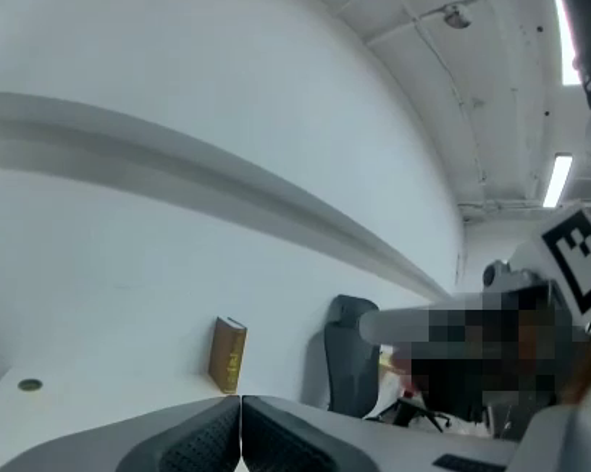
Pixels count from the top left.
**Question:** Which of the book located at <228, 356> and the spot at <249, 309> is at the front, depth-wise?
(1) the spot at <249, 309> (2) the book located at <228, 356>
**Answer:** 2

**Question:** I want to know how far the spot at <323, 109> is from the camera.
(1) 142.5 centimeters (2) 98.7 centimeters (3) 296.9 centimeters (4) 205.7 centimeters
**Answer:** 2

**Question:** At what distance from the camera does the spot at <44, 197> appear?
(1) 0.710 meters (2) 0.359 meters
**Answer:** 2

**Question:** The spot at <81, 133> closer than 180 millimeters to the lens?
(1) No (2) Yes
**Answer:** 1

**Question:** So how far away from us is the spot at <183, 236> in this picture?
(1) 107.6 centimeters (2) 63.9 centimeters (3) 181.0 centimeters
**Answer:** 2

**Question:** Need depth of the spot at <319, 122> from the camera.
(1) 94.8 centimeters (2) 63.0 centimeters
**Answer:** 1

